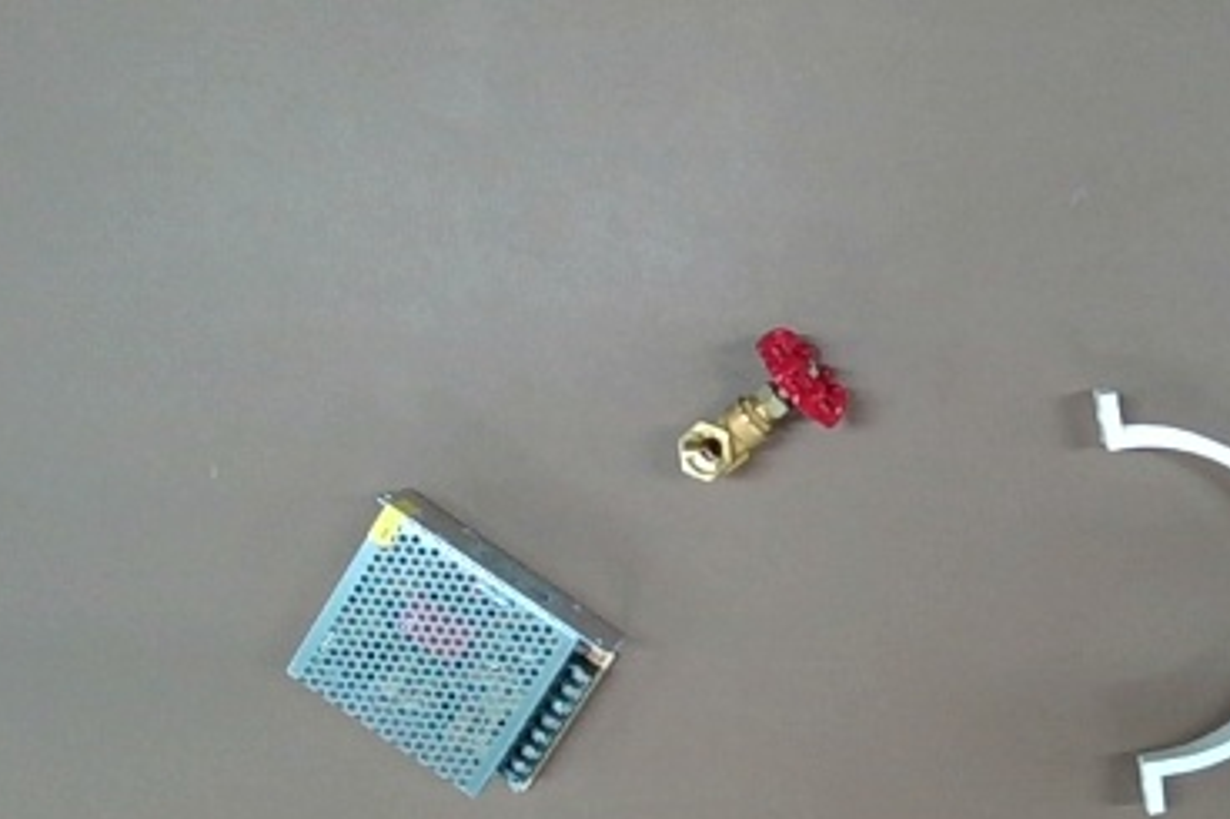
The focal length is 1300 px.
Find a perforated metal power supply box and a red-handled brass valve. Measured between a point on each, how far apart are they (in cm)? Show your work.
Perforated metal power supply box: at (442, 640), depth ~ 61.0 cm
Red-handled brass valve: at (797, 382), depth ~ 56.9 cm
Difference across the image ~ 20.4 cm
Depth difference = 61.0 - 56.9 = 4.1 cm
Distance = sqrt(difference across the image**2 + depth difference**2) = sqrt(20.4**2 + 4.1**2) = 20.8 cm
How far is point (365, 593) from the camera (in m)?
0.61
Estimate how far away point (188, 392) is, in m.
0.64
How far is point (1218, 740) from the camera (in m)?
0.60
